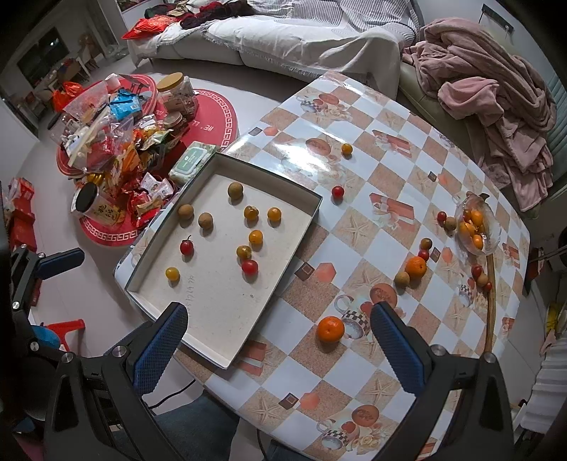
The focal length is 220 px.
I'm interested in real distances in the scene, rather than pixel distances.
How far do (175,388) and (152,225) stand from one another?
806 millimetres

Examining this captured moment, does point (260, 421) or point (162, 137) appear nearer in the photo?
point (260, 421)

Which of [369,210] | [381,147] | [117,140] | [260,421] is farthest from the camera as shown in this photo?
[117,140]

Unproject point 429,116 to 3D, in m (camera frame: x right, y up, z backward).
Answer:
(0.650, 0.541, -0.651)

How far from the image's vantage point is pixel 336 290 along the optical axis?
12.35 inches

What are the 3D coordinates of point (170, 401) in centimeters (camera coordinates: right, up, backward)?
(-49.4, -72.9, -70.9)

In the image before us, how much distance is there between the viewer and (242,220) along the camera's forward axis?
34.7 cm

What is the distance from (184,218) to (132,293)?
0.16m

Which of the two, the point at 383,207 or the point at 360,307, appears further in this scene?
the point at 383,207

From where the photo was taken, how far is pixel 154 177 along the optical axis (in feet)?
1.83

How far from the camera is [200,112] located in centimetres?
70.6

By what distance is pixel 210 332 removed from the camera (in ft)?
0.97

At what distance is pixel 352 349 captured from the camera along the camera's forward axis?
0.29m

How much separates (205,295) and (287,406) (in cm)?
21.2

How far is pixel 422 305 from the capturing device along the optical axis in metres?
0.30

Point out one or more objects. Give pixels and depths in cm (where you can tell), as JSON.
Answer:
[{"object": "mandarin", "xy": [330, 329], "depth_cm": 27.1}, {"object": "clear bowl", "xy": [494, 231]}, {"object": "lone kumquat", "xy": [346, 148], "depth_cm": 37.3}, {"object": "tomato", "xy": [337, 192], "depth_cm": 34.5}, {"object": "shallow white tray", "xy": [260, 292], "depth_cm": 31.3}]

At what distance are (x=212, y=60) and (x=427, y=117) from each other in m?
1.55

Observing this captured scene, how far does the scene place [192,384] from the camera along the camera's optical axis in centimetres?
73.8
